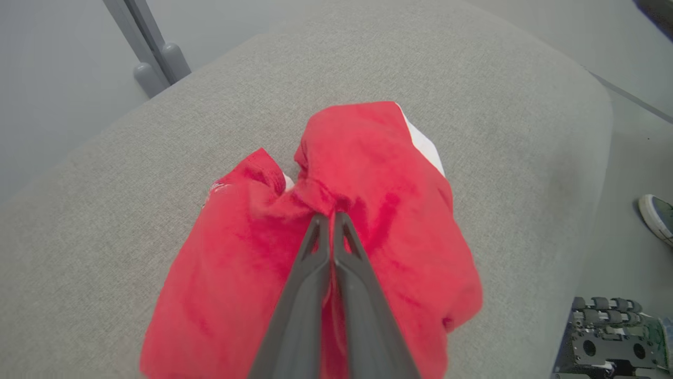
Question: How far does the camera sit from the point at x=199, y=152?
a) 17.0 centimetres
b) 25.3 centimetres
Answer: b

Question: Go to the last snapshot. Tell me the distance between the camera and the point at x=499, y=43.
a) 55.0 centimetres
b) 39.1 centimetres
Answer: b

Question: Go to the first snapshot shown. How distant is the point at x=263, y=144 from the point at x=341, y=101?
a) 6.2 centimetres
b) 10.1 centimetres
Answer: b

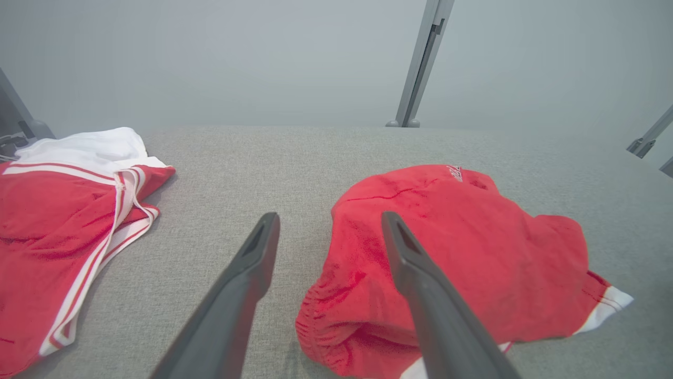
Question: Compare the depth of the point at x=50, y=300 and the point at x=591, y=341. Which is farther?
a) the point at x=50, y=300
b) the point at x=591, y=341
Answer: b

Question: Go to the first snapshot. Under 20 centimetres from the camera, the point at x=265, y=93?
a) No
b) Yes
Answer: a

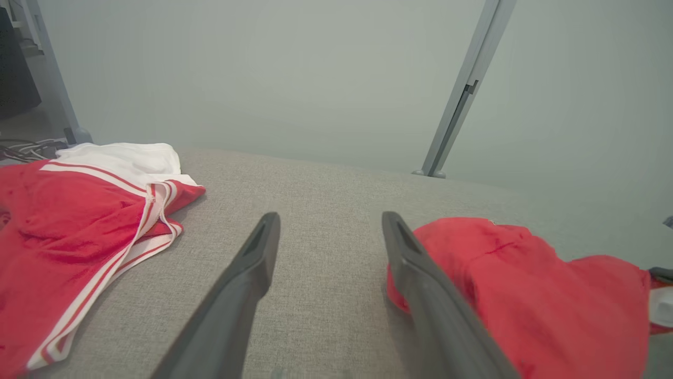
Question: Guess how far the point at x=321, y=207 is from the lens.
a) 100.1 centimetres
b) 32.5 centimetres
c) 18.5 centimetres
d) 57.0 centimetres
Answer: b

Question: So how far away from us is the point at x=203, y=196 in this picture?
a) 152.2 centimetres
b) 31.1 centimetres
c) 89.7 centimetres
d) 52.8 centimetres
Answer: b

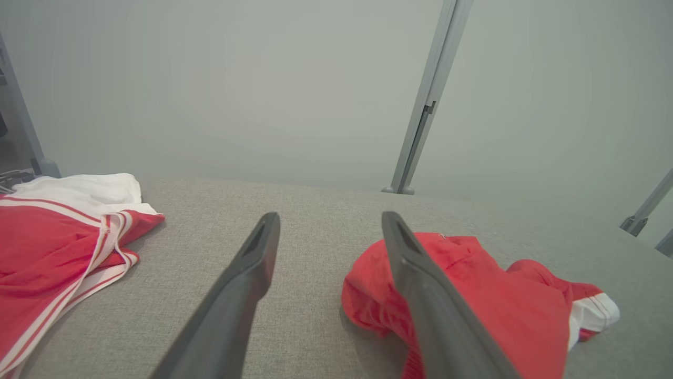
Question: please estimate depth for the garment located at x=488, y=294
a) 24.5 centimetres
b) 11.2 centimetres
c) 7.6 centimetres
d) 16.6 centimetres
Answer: d

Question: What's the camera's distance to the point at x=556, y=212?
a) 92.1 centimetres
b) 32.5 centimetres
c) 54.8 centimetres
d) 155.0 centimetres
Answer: c

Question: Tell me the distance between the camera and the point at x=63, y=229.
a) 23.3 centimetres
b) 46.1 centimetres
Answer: a

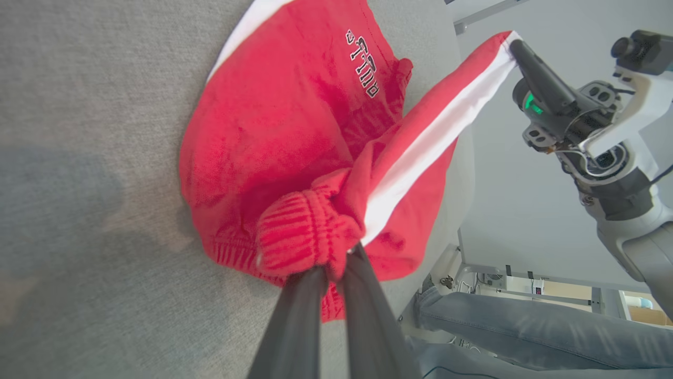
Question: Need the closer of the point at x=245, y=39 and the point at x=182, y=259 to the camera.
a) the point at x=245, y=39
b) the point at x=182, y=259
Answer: b

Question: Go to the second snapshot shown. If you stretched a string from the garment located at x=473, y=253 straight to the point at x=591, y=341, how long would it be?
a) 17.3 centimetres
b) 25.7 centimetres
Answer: a

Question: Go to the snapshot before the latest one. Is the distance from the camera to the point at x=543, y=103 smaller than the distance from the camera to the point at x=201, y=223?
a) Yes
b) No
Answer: b

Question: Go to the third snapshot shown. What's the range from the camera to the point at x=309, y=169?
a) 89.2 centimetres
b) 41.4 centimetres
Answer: b

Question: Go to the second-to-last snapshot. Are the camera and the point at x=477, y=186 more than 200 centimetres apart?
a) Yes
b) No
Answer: b

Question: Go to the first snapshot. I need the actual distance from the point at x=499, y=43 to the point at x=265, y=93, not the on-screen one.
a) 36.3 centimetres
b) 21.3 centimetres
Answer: a

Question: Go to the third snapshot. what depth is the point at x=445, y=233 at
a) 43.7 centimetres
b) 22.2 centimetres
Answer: b

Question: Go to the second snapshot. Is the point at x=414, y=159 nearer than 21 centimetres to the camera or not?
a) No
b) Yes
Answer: a

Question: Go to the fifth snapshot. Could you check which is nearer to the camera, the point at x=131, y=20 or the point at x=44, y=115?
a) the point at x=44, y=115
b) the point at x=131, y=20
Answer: a

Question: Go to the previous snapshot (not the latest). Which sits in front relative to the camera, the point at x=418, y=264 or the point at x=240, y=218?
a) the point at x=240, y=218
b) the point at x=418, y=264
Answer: b

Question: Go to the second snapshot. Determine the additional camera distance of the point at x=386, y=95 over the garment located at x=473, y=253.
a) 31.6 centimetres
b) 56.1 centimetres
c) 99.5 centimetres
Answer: b

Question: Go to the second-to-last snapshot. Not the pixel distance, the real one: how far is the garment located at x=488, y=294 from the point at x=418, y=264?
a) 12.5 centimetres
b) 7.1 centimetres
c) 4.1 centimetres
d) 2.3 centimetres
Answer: a

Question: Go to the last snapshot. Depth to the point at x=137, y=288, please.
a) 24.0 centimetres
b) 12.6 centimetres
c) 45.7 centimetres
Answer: b

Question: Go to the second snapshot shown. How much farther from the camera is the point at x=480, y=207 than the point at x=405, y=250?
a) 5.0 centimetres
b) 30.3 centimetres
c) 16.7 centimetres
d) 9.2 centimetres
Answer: d

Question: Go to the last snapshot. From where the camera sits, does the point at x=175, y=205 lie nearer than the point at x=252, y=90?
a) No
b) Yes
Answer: b

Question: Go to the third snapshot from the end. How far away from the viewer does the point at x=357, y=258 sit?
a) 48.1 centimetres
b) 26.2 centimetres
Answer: b

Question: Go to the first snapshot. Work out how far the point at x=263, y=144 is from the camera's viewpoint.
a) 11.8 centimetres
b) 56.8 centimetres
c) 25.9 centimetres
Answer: c

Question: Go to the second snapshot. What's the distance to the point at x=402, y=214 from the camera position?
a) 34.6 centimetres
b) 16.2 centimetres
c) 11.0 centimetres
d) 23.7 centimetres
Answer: b

